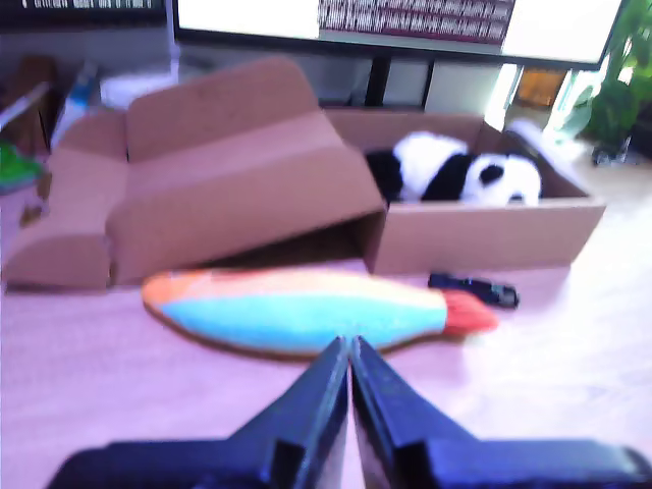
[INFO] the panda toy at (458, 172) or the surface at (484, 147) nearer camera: The panda toy at (458, 172)
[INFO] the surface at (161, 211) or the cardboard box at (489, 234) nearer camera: The surface at (161, 211)
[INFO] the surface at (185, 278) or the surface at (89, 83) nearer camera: The surface at (185, 278)
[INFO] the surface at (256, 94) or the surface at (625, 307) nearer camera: The surface at (625, 307)
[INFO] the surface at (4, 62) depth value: 54 cm
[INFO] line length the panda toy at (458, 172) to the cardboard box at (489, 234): 7 cm
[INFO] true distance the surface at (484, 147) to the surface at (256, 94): 27 cm
